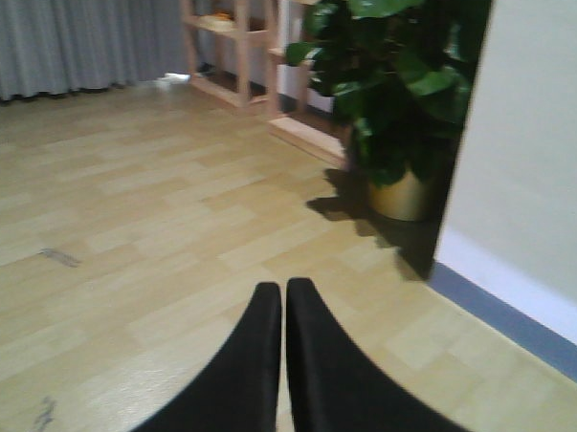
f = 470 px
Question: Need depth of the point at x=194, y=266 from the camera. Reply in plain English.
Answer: Relative to the camera, the point at x=194, y=266 sits at a depth of 1.62 m.

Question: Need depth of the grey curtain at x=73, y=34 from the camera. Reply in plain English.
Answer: Relative to the camera, the grey curtain at x=73, y=34 sits at a depth of 2.91 m.

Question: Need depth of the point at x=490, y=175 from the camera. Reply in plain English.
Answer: Relative to the camera, the point at x=490, y=175 sits at a depth of 1.30 m.

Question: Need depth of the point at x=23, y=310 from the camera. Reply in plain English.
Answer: Relative to the camera, the point at x=23, y=310 sits at a depth of 1.40 m.

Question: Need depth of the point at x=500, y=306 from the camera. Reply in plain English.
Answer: Relative to the camera, the point at x=500, y=306 sits at a depth of 1.41 m.

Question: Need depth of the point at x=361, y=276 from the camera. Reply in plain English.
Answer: Relative to the camera, the point at x=361, y=276 sits at a depth of 1.62 m.

